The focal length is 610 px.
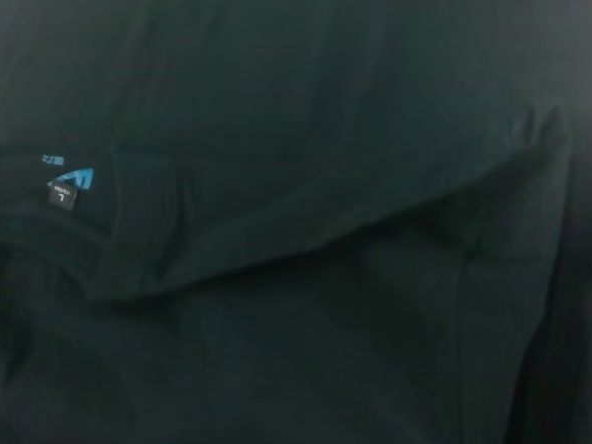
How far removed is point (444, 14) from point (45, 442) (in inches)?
10.93

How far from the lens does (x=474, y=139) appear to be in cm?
26.6

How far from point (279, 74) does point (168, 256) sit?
0.374ft

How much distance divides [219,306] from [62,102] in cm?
19.9

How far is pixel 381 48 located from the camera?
31.2cm

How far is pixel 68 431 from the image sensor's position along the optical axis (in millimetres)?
281

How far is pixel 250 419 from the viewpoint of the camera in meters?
0.248

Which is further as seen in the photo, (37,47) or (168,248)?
(37,47)

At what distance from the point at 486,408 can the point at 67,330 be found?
203 mm

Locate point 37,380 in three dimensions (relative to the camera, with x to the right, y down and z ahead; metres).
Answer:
(-0.124, 0.077, 0.301)

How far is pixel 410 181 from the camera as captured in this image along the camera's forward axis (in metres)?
0.267

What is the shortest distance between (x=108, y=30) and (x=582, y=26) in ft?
0.952

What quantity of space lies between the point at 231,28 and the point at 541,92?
7.26 inches

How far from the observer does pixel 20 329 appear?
32.0cm

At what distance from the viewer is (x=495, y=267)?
23.8cm

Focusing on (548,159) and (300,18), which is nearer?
(548,159)

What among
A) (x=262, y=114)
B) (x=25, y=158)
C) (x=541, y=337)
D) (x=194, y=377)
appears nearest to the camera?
(x=541, y=337)

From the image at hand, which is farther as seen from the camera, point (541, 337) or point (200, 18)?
point (200, 18)

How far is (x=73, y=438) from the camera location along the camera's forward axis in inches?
10.97

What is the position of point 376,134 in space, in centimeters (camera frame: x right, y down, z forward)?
(3.8, -4.1, 28.8)

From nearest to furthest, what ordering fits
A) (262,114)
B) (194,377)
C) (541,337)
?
(541,337)
(194,377)
(262,114)

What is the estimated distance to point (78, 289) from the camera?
1.042 feet

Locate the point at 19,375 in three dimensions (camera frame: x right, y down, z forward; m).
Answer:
(-0.135, 0.075, 0.306)
